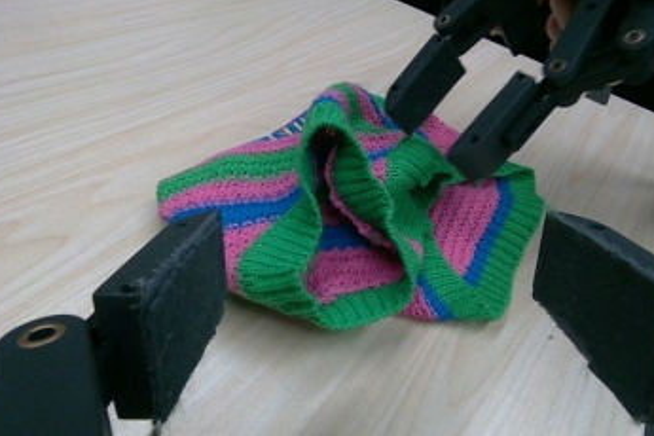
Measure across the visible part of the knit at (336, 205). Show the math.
Physical size ≈ 15.7 cm
Opposite edges: (212, 157), (512, 274)
Size in pixels = √((512 - 212)² + (274 - 157)²) = 322 px
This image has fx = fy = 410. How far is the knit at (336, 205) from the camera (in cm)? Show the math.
Distance from the camera = focal length · physical size / size in pixels = 410 · 15.7 / 322 = 20.0 cm
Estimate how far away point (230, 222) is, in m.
0.172
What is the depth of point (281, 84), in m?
0.308
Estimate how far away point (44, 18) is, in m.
0.314
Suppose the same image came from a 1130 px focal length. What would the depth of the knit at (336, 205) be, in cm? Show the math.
Distance from the camera = focal length · physical size / size in pixels = 1130 · 15.7 / 322 = 55.1 cm
